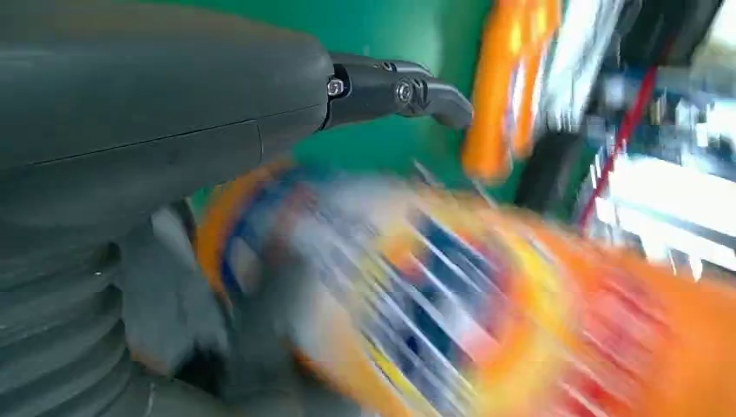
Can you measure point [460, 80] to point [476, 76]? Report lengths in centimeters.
Just about 3.8 cm.

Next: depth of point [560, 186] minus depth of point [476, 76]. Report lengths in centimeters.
43.7 cm behind.

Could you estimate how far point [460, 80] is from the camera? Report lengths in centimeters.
Roughly 54.2 cm.

